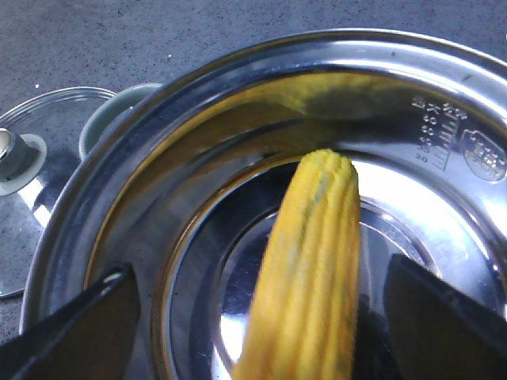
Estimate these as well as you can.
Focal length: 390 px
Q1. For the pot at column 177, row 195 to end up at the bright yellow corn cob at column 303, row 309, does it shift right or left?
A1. Right

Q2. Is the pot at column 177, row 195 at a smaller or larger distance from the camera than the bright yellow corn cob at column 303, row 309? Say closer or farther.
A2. Farther

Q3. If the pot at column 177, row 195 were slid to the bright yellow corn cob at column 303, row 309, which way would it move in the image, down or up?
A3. Down

